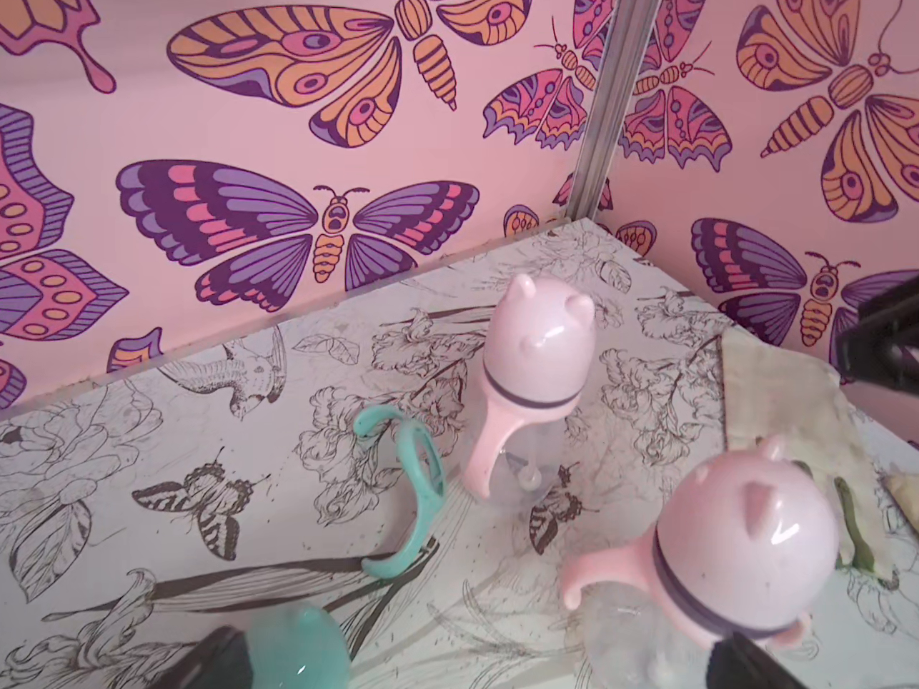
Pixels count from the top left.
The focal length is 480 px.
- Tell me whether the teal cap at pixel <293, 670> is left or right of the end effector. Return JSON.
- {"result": "left"}
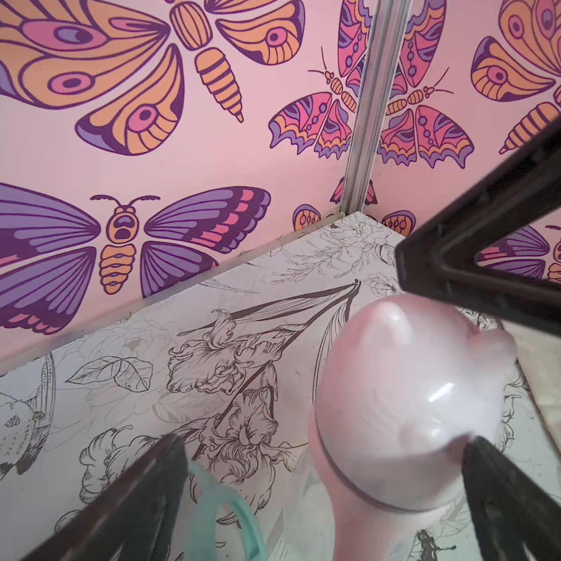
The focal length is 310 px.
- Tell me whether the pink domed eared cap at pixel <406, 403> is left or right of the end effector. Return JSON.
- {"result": "right"}
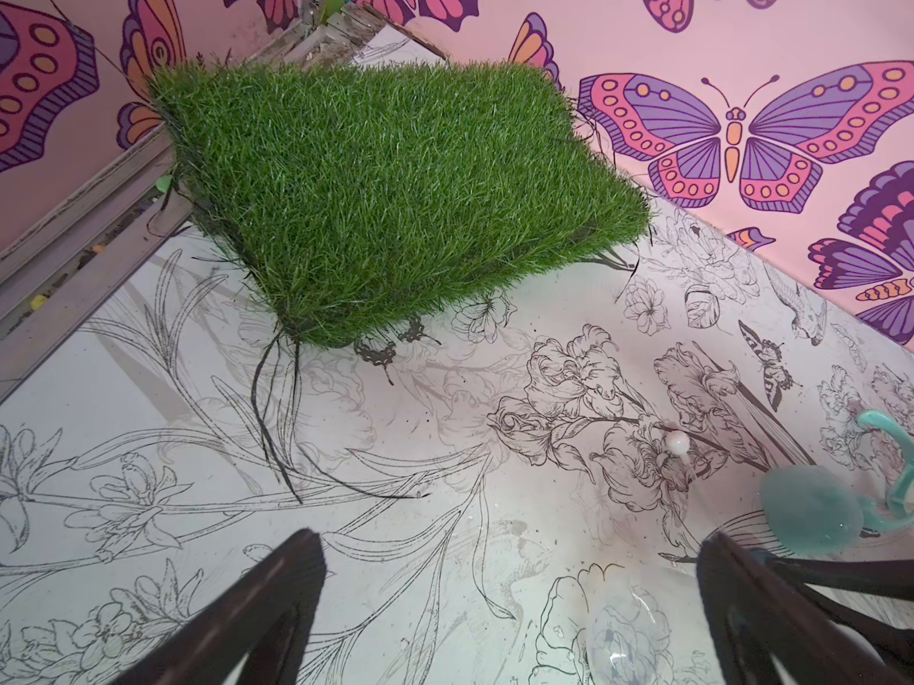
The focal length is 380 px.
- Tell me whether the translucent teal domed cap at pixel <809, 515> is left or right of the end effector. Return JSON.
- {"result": "right"}
